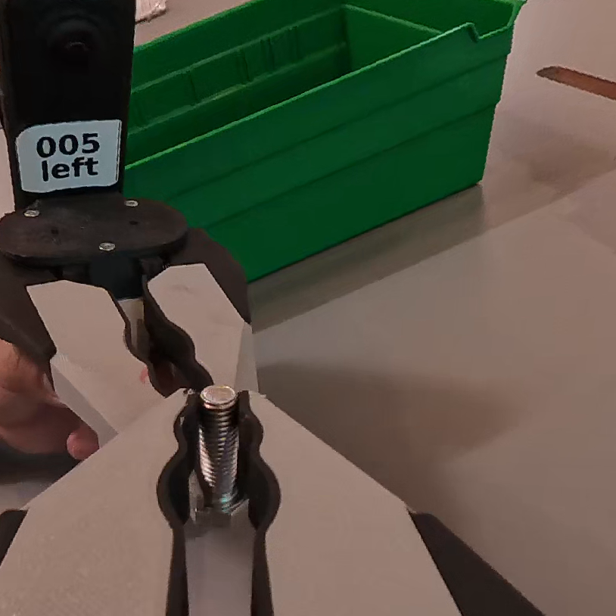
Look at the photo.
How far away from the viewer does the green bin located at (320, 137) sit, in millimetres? 380
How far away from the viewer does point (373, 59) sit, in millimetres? 554
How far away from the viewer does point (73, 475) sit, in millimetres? 95
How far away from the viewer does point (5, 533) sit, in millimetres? 79
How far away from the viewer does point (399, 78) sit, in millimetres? 384
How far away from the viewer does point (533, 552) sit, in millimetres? 233
